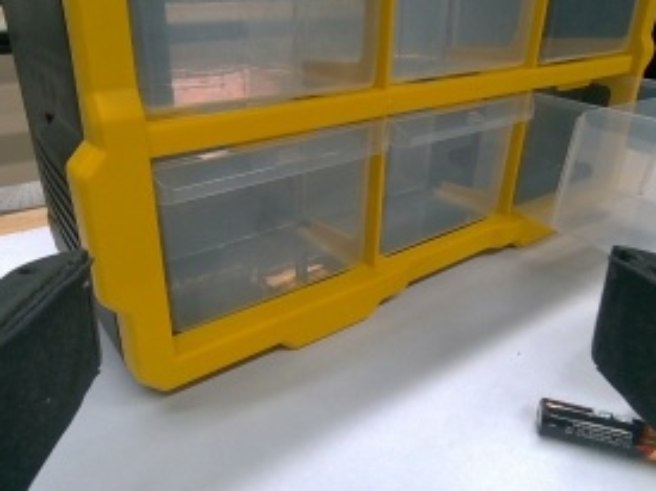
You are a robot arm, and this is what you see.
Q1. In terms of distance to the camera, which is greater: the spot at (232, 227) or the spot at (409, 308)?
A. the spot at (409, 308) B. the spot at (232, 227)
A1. A

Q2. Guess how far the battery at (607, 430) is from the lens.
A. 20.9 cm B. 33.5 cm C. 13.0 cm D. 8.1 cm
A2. A

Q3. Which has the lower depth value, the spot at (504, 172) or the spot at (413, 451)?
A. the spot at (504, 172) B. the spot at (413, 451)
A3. B

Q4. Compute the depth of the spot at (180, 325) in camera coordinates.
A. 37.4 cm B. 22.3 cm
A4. B

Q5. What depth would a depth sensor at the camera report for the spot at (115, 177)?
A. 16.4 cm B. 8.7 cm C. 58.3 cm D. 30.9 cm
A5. A

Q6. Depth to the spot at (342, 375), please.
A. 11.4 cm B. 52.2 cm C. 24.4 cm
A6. C

